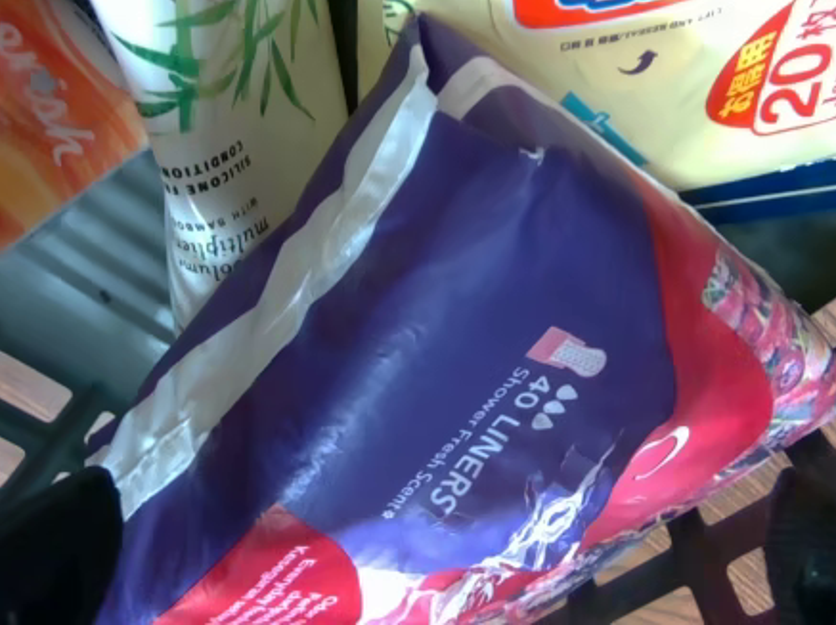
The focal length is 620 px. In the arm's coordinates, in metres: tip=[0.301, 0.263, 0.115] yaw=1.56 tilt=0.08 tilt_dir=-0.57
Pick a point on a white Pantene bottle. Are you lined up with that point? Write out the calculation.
White Pantene bottle: pixel (209, 2)
Going straight down, the gripper lands at: (427, 474)
Error right in the picture ≈ -0.042 m
Error up in the picture ≈ 0.066 m
Picture right, in the arm's axes = (cos(yaw), sin(yaw)) = (cos(1.56), sin(1.56)) = (0.011, 1.000)
Picture up, in the arm's axes = (-sin(yaw), cos(yaw)) = (-1.000, 0.011)
Move = error right × picture right + error up × picture up = -0.042 × (0.011, 1.000) + 0.066 × (-1.000, 0.011) = (-0.066, -0.041) m
New position = tip + move = (0.301, 0.263) + (-0.066, -0.041) = (0.235, 0.222) m
Distance to move = √((-0.066)² + (-0.041)²) = 0.078 m
Lined up (within 0.02 m)? 0.078 ≥ 0.02, so no
